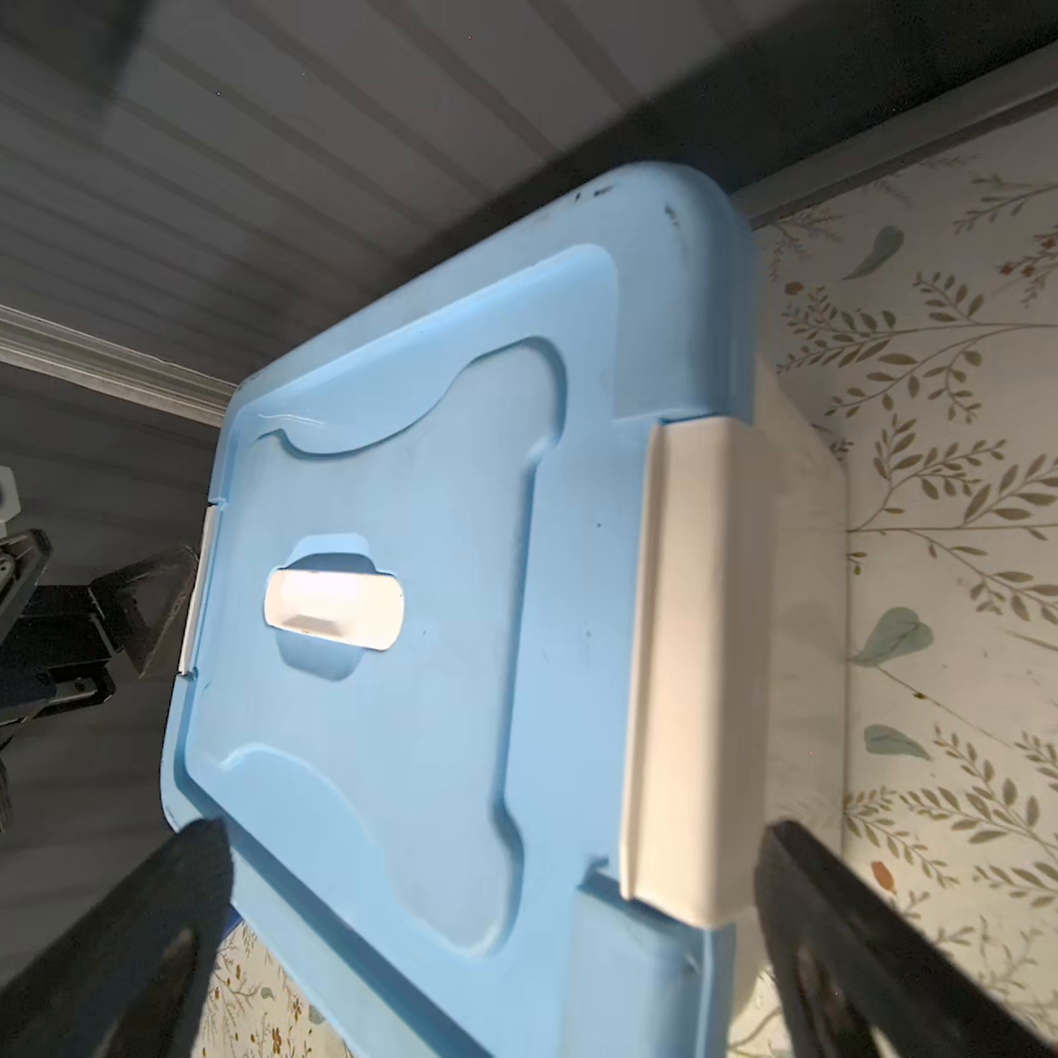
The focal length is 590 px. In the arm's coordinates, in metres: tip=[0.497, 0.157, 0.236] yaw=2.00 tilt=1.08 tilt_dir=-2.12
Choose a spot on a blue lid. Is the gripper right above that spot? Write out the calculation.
Blue lid: at (434, 450)
Going straight down, the gripper lands at: (625, 829)
Error right in the picture ≈ -0.067 m
Error up in the picture ≈ 0.103 m
Picture right, in the arm's axes = (cos(yaw), sin(yaw)) = (cos(2.00), sin(2.00)) = (-0.416, 0.909)
Picture up, in the arm's axes = (-sin(yaw), cos(yaw)) = (-0.909, -0.416)
Move = error right × picture right + error up × picture up = -0.067 × (-0.416, 0.909) + 0.103 × (-0.909, -0.416) = (-0.066, -0.104) m
Target = tip + move = (0.497, 0.157) + (-0.066, -0.104) = (0.431, 0.053) m
Length of the move = √((-0.066)² + (-0.104)²) = 0.123 m
Lined up (within 0.02 m)? 0.123 ≥ 0.02, so no
